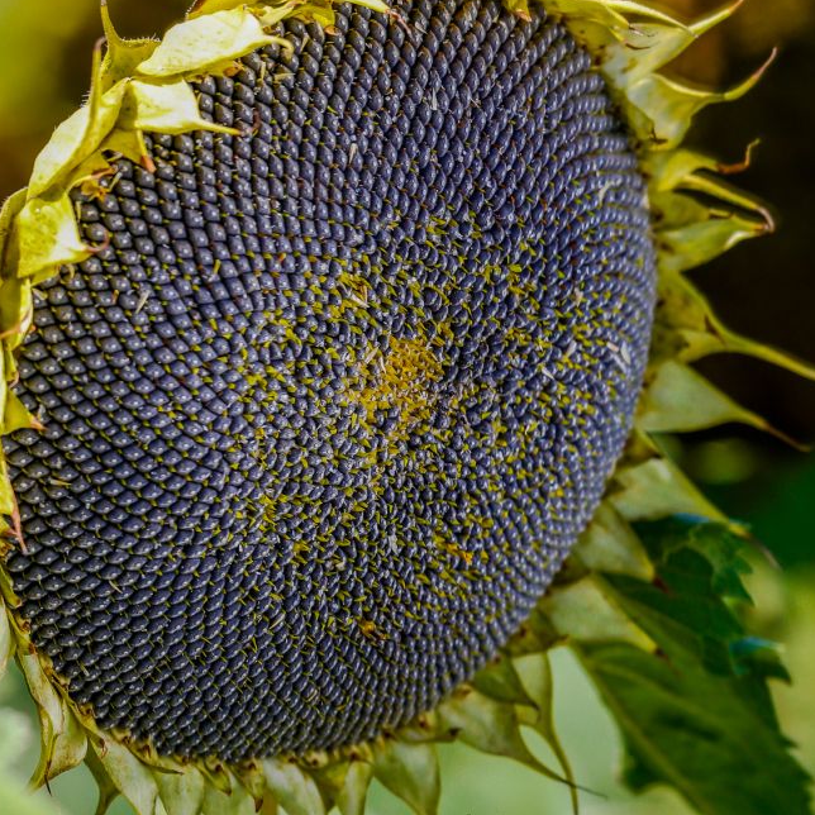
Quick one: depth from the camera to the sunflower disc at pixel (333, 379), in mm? Approximately 539mm.
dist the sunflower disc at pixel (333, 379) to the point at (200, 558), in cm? Approximately 4.8cm.
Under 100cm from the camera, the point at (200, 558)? Yes.
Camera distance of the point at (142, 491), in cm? Approximately 53.4cm.
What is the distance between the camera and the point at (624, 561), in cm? Approximately 63.9cm.
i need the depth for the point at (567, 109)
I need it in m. Approximately 0.572m.
